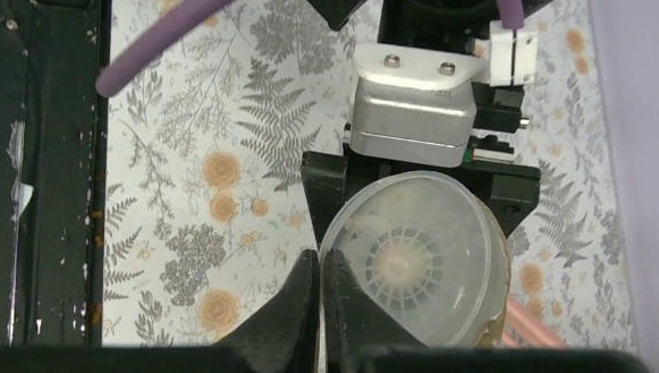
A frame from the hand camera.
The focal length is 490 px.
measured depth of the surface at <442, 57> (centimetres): 18.6
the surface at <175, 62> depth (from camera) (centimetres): 53.0
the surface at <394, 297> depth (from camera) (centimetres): 16.3
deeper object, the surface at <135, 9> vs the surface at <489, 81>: surface at <135, 9>
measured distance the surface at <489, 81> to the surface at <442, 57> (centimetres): 1.9
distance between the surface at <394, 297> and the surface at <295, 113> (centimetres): 42.9
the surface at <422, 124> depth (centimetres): 17.0
